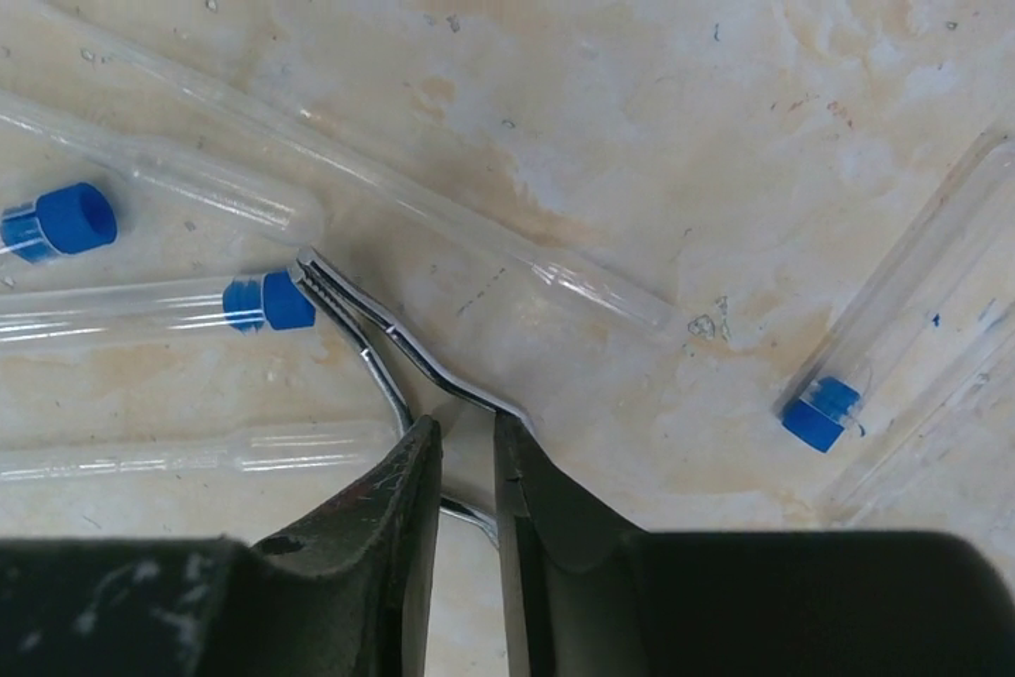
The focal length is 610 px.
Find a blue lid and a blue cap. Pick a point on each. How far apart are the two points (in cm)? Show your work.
Blue lid: at (267, 299), depth ~ 13.1 cm
Blue cap: at (64, 224), depth ~ 11.6 cm
Offset across the image ~ 3.6 cm
Depth offset = 13.1 - 11.6 = 1.5 cm
Straight-line distance = sqrt(offset across the image**2 + depth offset**2) = sqrt(3.6**2 + 1.5**2) = 3.9 cm
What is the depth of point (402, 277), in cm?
13.8
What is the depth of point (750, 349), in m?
0.154
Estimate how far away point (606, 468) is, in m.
0.161
